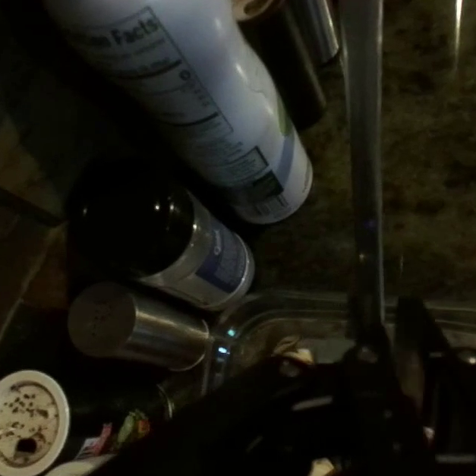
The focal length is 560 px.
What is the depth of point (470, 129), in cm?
29.4
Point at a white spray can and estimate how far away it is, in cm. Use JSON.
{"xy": [216, 114], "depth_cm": 20.4}
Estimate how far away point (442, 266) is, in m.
0.282
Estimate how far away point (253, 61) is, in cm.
21.1
